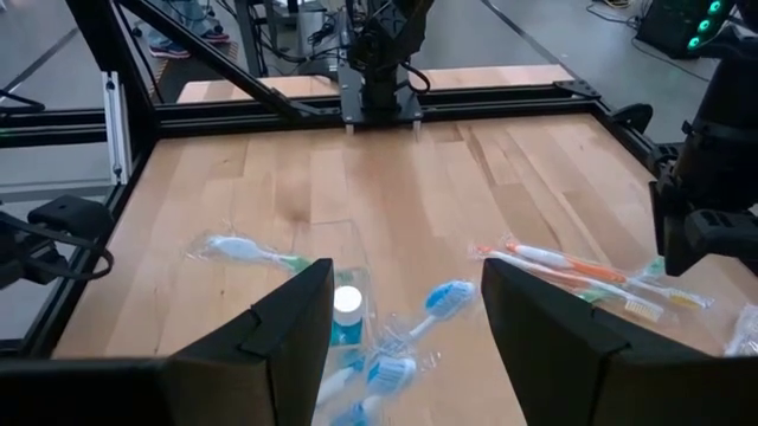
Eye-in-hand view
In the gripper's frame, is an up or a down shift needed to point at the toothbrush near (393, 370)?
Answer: down
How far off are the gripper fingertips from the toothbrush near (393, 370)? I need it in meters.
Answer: 0.067
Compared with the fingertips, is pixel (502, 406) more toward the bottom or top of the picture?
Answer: bottom
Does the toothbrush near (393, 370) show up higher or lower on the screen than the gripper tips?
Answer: lower
